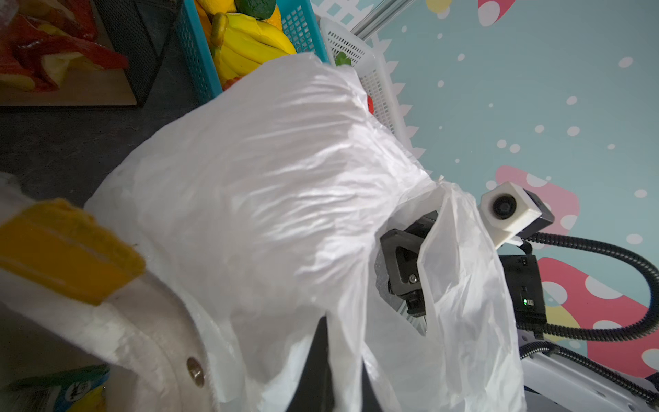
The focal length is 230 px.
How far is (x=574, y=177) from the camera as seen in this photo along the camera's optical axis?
0.482 metres

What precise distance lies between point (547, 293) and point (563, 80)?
445 millimetres

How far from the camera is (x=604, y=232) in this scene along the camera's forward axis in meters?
0.472

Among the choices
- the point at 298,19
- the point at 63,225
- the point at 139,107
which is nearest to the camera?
the point at 63,225

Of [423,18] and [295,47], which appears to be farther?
[423,18]

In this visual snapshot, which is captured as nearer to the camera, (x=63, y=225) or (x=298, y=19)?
(x=63, y=225)

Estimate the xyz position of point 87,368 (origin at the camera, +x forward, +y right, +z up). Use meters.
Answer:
(0.161, -0.172, -0.111)

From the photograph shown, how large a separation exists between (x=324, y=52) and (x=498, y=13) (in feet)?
1.298

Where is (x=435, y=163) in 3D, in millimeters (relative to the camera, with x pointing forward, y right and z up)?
(640, 283, 91)

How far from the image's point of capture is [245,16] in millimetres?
378

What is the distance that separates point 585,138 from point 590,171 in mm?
64

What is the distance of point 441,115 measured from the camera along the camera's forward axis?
0.607m

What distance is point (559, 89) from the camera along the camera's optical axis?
47.0 cm

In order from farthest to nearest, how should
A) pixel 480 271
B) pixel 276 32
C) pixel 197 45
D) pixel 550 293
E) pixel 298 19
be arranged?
1. pixel 550 293
2. pixel 298 19
3. pixel 276 32
4. pixel 197 45
5. pixel 480 271

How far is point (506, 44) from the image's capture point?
0.505 meters

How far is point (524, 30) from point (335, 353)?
68.6cm

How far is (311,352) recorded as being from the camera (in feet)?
0.234

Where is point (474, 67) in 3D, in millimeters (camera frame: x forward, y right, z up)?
(545, 335, 290)

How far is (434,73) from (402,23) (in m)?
0.158

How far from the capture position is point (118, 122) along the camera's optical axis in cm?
27.4

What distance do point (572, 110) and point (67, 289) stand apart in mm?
725

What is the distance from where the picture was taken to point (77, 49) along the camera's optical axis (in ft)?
0.634
